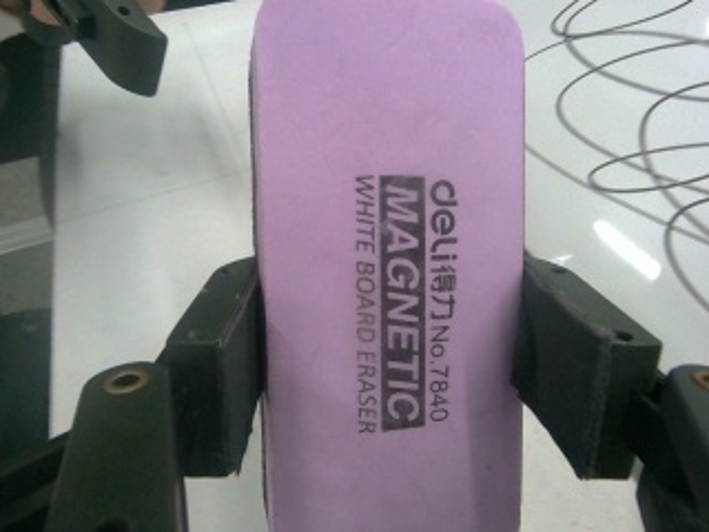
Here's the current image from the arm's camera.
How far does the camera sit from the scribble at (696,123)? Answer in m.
0.160m
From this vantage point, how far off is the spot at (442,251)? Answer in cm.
8.6cm
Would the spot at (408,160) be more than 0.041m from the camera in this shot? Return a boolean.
True
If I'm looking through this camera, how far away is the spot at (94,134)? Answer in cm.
30.8cm
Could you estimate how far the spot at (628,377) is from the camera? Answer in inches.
2.7in
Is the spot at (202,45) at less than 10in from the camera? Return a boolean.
False
